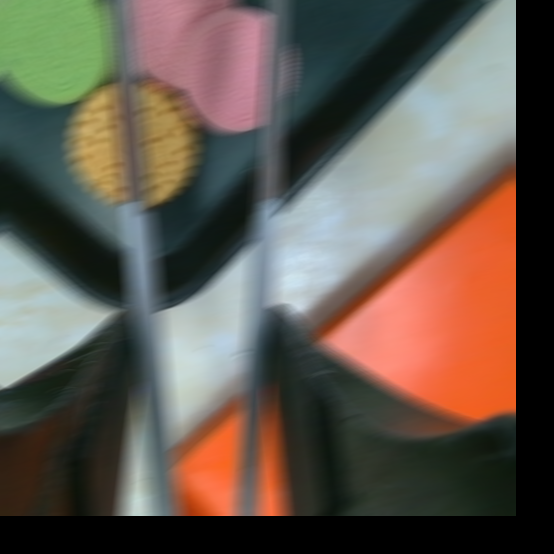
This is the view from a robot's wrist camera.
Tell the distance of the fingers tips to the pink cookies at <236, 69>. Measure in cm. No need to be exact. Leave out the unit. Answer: 9
